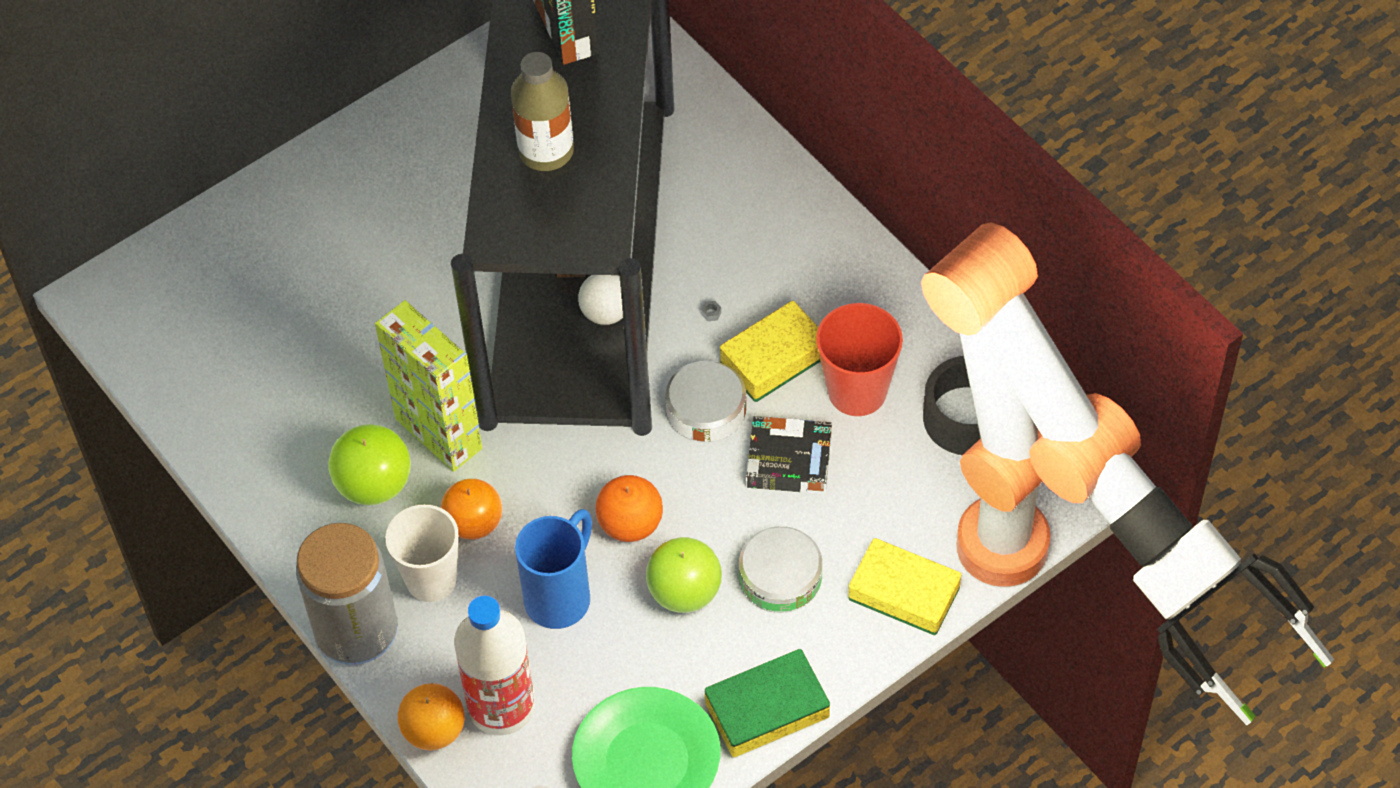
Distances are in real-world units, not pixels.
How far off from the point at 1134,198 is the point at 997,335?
163.6 cm

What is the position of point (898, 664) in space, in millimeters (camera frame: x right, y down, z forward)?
(199, 271, 2834)

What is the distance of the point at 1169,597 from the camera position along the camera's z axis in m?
2.651

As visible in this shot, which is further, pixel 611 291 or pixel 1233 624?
pixel 1233 624

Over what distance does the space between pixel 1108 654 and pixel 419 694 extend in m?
1.000

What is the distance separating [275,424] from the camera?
9.863 ft

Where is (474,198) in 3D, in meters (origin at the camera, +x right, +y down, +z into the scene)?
(-0.223, -0.193, 2.795)

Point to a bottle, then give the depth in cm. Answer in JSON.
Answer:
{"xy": [542, 114], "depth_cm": 273.6}

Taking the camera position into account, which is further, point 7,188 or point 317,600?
point 7,188

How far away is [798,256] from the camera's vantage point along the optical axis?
3108mm

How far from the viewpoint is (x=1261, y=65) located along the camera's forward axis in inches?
168.61

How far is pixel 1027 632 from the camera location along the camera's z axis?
358.0 cm

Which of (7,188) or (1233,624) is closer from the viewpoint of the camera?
(7,188)

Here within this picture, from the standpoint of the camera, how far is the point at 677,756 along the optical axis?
2781 millimetres

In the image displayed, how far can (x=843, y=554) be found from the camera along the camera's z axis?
2.904 meters

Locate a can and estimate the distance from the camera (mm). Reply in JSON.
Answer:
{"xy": [780, 569], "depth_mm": 2856}

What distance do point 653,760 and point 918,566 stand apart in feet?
1.098

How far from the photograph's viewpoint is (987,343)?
8.513 feet

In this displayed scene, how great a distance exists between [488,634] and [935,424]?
56.1 cm
